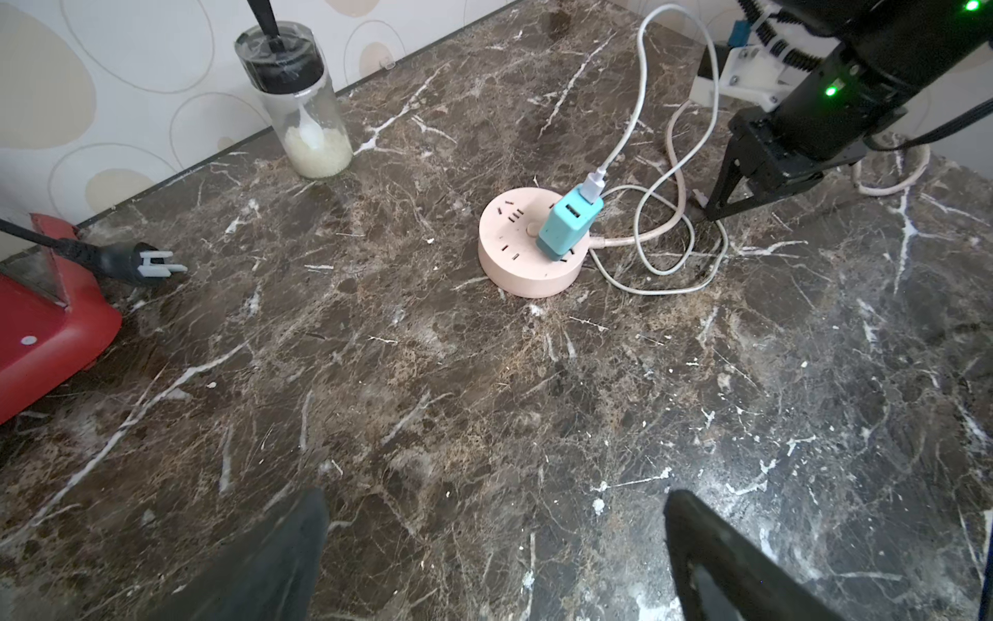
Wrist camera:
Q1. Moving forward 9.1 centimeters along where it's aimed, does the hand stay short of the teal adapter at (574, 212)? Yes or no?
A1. Yes

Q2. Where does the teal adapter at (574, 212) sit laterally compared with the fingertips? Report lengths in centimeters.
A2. 6.1 centimeters right

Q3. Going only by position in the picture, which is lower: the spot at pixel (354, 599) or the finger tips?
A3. The spot at pixel (354, 599)

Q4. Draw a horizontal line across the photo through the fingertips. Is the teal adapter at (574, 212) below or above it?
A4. Above

